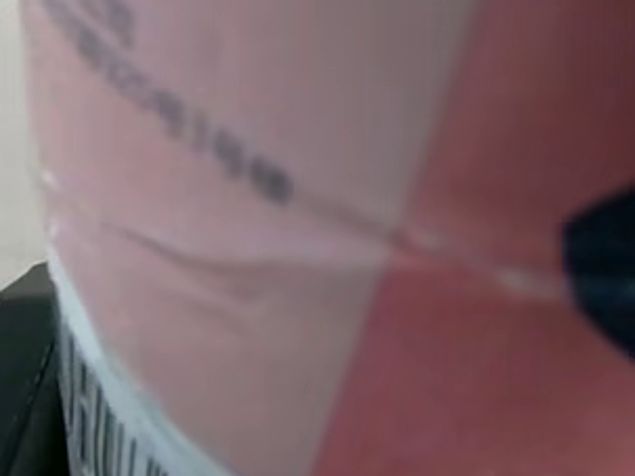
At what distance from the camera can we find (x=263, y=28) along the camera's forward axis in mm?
52

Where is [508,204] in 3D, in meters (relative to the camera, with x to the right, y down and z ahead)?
(0.012, -0.002, 0.052)

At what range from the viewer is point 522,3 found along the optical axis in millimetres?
48

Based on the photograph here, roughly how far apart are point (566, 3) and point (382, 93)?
0.012 m

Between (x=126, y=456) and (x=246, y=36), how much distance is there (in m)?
0.031

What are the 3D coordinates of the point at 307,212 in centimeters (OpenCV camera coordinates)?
(-0.1, -0.2, 5.5)

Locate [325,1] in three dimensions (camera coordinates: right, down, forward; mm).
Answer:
(1, -15, 51)

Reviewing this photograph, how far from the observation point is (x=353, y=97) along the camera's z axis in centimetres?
5.2

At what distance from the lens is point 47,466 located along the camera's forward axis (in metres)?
0.064

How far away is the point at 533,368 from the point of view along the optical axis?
5.4 centimetres

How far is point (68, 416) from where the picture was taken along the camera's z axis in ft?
0.214

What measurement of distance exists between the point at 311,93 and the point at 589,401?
0.089 feet

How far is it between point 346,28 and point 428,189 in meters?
0.011

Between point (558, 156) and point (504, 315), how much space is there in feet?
0.035

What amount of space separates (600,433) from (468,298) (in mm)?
13

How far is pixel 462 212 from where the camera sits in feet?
0.172

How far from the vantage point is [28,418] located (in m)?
0.063

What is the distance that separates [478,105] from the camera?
0.165 feet
